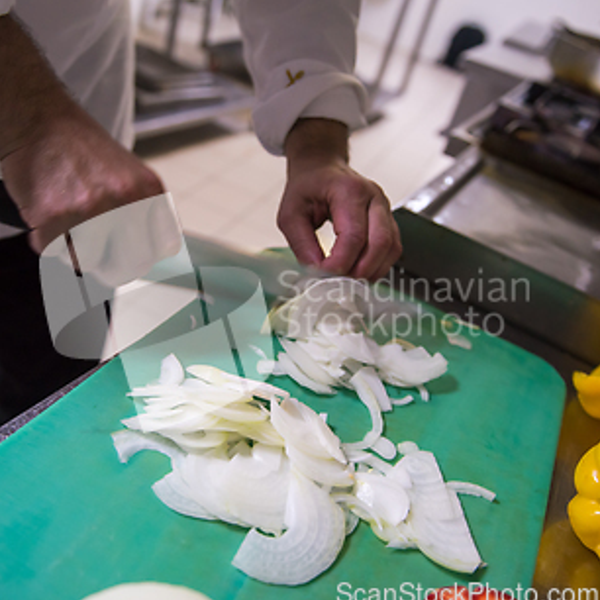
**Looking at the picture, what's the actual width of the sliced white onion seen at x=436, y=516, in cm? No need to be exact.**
4cm, roughly.

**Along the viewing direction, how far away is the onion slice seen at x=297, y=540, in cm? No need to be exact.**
It's 37cm away.

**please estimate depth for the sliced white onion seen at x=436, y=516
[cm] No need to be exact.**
I'd estimate 40cm.

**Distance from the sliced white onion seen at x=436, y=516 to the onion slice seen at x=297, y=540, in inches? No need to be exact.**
approx 4in

